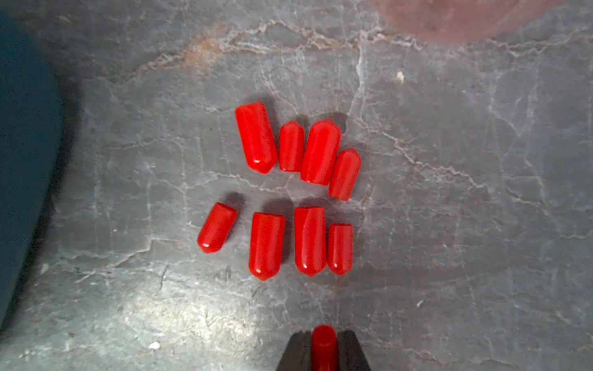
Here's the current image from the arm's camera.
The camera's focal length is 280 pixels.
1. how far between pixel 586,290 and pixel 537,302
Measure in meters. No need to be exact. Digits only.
0.02
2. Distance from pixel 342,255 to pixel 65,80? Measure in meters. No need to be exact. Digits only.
0.13
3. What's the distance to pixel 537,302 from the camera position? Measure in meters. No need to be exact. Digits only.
0.10
